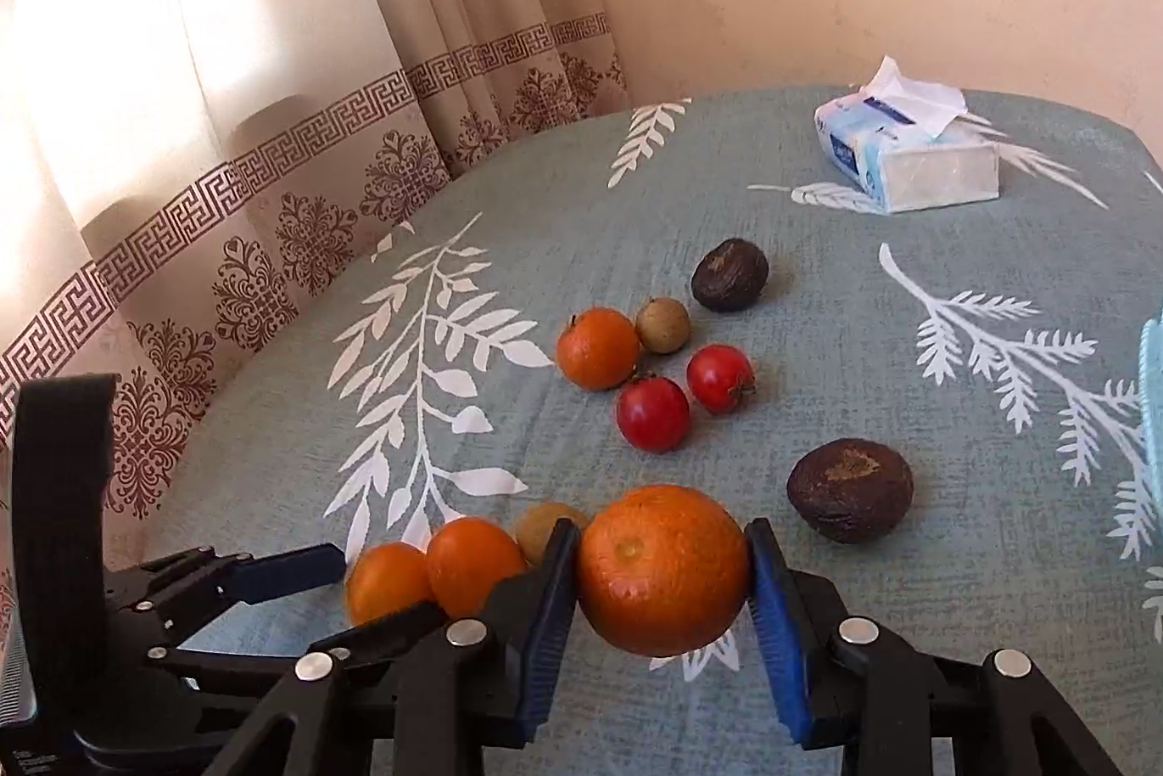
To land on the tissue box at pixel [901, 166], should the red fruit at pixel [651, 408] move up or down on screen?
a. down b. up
b

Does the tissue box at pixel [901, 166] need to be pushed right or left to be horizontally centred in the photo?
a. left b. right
a

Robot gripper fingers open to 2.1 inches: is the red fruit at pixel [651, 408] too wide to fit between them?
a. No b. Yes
a

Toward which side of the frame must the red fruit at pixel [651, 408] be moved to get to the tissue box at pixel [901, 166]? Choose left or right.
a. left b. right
b

